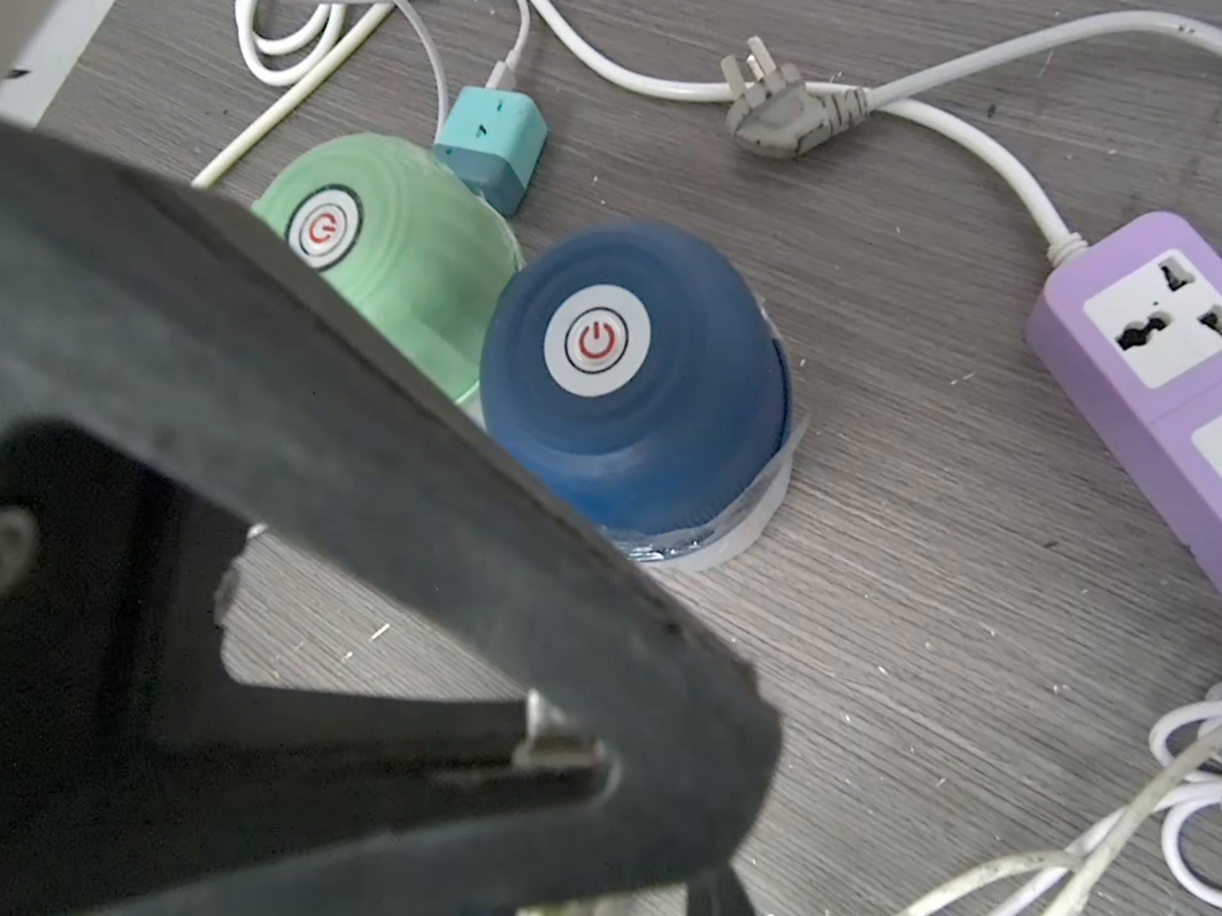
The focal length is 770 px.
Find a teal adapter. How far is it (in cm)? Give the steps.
Location: (491, 140)
Edge pixels: (442, 124), (535, 165)
Size in the image = sqrt((535 - 442)^2 + (165 - 124)^2) = 102 px
True size ≈ 4.6 cm
Depth = focal length * true size / size in the image = 770 * 4.6 / 102 = 34.7 cm
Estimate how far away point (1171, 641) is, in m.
0.24
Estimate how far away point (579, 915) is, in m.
0.07
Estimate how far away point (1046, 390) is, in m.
0.27
